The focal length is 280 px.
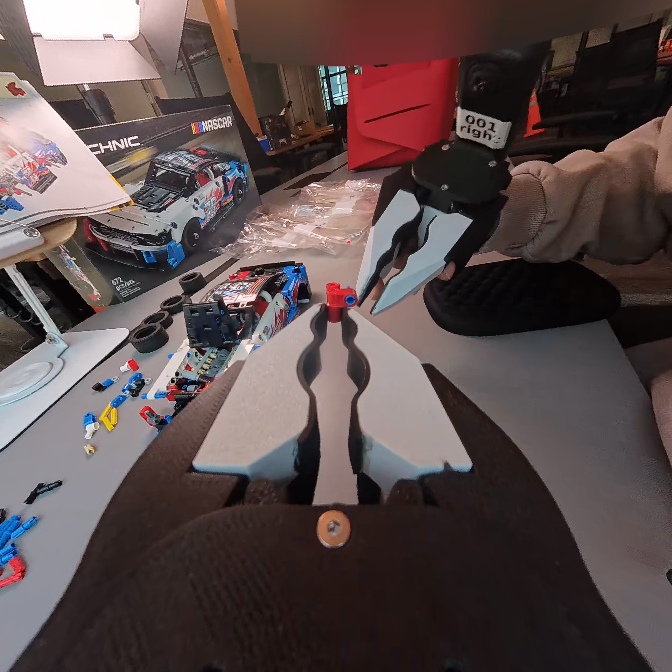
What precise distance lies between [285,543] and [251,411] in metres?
0.036

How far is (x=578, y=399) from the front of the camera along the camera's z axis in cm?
22.0

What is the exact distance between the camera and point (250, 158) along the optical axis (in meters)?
1.240

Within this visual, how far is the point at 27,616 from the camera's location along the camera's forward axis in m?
0.175

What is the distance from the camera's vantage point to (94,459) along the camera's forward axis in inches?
10.28

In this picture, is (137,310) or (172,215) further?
(172,215)

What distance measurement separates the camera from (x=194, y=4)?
12.056 feet

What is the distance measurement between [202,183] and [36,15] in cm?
27.2

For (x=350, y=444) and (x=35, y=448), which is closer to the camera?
(x=350, y=444)

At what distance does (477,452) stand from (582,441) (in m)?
0.192

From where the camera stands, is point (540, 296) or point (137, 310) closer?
point (540, 296)

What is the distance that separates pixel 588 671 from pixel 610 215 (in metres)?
0.369

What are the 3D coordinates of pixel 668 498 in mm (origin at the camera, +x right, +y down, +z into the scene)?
(192, 94, 162)

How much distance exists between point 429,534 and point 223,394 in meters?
0.062

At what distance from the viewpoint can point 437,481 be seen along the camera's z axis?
0.203 ft

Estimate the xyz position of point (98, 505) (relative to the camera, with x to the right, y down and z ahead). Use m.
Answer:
(-0.189, 0.135, 0.224)

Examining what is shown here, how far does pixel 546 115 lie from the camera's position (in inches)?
151.17

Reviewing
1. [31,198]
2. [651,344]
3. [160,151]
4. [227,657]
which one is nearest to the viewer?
[227,657]

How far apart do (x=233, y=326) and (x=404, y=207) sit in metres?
0.189

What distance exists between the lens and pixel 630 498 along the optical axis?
0.166 meters

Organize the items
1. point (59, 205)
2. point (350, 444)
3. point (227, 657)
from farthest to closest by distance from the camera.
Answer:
point (59, 205), point (350, 444), point (227, 657)

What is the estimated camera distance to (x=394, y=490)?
5.9cm

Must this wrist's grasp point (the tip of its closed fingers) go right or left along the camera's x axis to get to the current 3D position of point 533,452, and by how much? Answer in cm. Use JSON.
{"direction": "right", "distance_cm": 13.7}

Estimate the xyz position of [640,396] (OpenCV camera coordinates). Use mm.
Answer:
(229, 45, 212)

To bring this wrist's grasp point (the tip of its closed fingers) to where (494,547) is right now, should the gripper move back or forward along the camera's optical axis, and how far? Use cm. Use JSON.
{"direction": "back", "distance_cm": 10.5}

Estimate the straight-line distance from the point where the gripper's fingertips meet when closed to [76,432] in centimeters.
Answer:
32.3

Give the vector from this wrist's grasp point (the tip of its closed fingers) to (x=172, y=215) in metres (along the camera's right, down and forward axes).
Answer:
(-0.324, -0.225, 0.407)
